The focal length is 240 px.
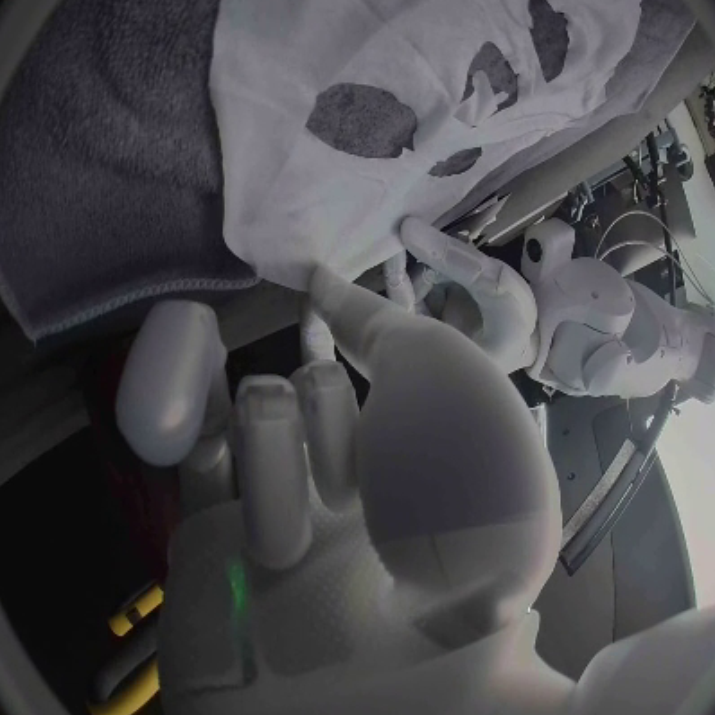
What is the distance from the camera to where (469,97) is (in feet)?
0.233

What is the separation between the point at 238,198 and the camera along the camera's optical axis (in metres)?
0.070

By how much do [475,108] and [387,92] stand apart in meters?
0.051

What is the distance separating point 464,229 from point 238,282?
31.0cm

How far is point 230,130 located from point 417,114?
2.70 inches

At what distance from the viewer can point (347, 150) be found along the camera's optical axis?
79 millimetres

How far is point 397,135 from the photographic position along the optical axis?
0.082 metres

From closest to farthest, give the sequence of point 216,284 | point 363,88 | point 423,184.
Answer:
1. point 363,88
2. point 216,284
3. point 423,184

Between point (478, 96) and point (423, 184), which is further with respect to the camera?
point (423, 184)

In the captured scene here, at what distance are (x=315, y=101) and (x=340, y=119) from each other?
0.042 ft

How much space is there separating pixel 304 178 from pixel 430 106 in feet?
0.179

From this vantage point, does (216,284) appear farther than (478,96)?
Yes

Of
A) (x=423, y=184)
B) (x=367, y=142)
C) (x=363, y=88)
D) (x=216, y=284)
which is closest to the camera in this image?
(x=363, y=88)

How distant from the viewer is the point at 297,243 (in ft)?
0.378

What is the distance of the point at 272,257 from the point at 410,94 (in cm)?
8.4

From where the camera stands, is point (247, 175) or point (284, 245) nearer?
point (247, 175)

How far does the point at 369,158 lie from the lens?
0.090 meters

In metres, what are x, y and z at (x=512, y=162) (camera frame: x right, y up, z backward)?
(0.128, 0.130, -0.149)

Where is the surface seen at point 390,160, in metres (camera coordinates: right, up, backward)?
(0.015, 0.073, -0.097)

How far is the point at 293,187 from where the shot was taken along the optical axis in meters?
0.082

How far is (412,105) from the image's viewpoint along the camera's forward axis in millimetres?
69

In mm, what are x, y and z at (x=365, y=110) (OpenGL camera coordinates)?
(2, 66, -65)

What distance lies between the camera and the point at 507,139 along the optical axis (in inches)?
4.25
